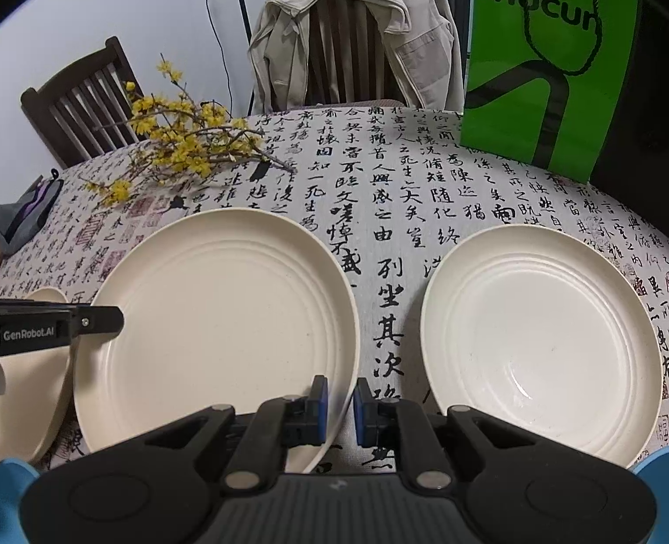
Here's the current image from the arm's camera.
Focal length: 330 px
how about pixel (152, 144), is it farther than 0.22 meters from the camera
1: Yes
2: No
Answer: 1
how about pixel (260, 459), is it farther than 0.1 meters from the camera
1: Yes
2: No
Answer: 2
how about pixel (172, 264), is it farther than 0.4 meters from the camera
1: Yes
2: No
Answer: 2
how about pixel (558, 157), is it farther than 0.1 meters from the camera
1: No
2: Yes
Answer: 2
